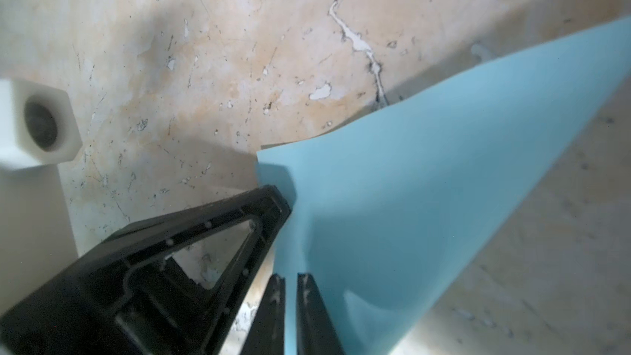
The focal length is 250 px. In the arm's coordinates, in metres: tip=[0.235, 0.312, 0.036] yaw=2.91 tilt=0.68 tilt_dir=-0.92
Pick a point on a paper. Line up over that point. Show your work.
Paper: at (402, 190)
Spot straight below the gripper: (313, 259)
Gap right in the picture ≈ 0.037 m
Gap up in the picture ≈ 0.035 m
Picture right, in the arm's axes = (cos(yaw), sin(yaw)) = (cos(2.91), sin(2.91)) = (-0.973, 0.230)
Picture up, in the arm's axes = (-sin(yaw), cos(yaw)) = (-0.230, -0.973)
Move = gap right * picture right + gap up * picture up = 0.037 * (-0.973, 0.230) + 0.035 * (-0.230, -0.973) = (-0.044, -0.026) m
Goal = tip + move = (0.235, 0.312) + (-0.044, -0.026) = (0.191, 0.286) m
Distance to move = sqrt((-0.044)^2 + (-0.026)^2) = 0.051 m
Already lined up (within 0.02 m)? 0.051 >= 0.02, so no
